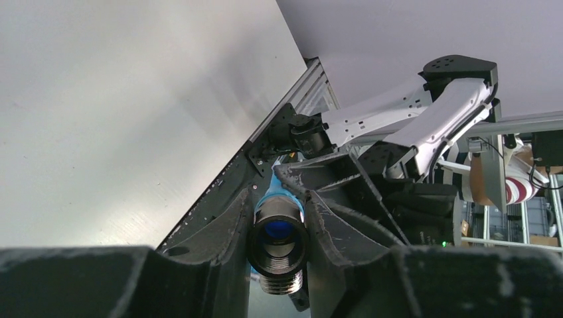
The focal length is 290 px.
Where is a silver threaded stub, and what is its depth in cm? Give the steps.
Position in the image: (284, 285)
Edge pixels: (260, 286), (302, 281)
Apparent span = √((302 - 260)² + (286 - 281)²) = 42 px
Physical span ≈ 1.7 cm
Depth = focal length · physical span / apparent span = 290 · 1.7 / 42 = 11.7 cm
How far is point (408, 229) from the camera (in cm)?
28.7
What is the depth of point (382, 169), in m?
0.343
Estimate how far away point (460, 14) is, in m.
0.603
